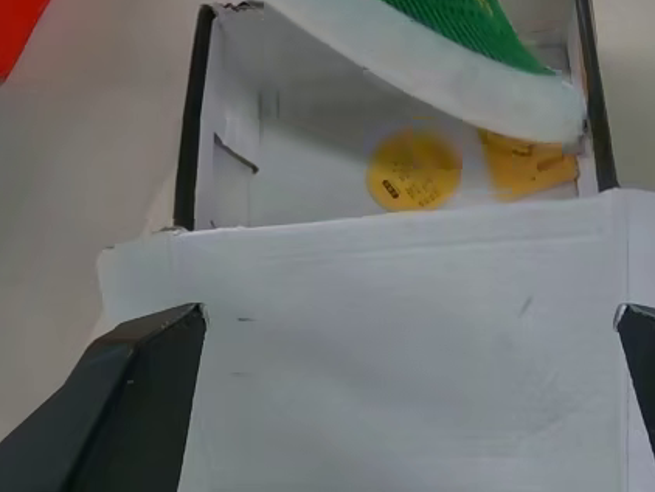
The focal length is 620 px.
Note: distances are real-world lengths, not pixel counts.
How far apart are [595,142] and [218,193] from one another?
168 mm

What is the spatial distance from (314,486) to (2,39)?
33.6 cm

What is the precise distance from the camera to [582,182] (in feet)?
0.712

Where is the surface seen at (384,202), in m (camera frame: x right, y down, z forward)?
(0.027, -0.020, 0.288)

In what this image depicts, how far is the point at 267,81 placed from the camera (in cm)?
32.5

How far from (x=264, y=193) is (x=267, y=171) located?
0.038 feet

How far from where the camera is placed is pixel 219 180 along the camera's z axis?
29.6 centimetres

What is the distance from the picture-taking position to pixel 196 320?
3.85 inches

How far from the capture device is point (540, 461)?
21.1cm

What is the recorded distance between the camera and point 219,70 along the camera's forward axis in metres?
0.303

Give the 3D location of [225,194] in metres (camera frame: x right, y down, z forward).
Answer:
(-0.048, -0.024, 0.299)

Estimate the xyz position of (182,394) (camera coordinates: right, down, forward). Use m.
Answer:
(-0.021, 0.022, 0.089)

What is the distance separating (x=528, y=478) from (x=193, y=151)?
192 millimetres

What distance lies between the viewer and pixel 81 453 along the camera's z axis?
0.061m

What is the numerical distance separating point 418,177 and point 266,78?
0.323ft

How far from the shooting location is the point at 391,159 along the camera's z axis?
29.5 centimetres

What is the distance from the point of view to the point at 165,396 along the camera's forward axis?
81 millimetres

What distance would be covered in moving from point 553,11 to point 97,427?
0.877 ft
